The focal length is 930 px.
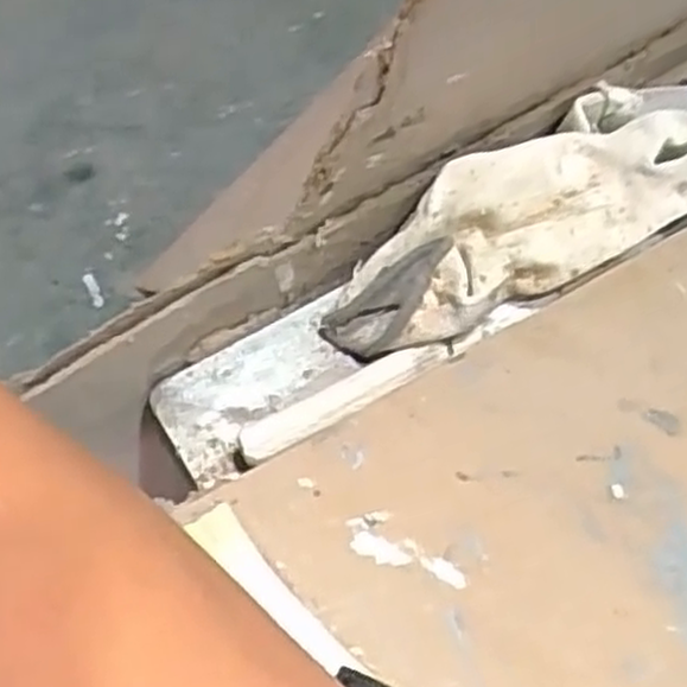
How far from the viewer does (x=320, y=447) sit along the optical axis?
12.45 inches

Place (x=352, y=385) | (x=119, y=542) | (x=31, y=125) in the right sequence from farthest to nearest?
(x=31, y=125) > (x=352, y=385) > (x=119, y=542)

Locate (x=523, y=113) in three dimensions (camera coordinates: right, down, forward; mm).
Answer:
(76, -97, 395)

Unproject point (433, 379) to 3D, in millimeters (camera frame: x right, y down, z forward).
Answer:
(32, 12, 335)

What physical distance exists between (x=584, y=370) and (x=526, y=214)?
6.6cm

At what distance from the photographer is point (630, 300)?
362 mm

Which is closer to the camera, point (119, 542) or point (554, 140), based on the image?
point (119, 542)

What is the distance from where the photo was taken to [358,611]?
29.3cm

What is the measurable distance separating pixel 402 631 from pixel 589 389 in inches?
4.37

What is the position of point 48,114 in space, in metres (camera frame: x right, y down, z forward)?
(-0.445, -0.345, 1.361)

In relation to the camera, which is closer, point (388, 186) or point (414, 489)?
point (414, 489)

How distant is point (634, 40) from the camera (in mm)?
413

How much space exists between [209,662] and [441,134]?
23.9 centimetres

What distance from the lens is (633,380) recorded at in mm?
343

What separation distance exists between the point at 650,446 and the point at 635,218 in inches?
3.69

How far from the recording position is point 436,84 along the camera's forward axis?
1.080ft

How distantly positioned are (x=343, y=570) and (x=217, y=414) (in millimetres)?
85

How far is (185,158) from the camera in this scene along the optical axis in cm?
131.5

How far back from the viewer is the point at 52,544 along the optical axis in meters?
0.167

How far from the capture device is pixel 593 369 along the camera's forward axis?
1.129 ft

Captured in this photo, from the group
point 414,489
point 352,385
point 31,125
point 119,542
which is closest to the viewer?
point 119,542

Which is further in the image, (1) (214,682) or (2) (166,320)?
(2) (166,320)

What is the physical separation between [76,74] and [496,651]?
1.303 m
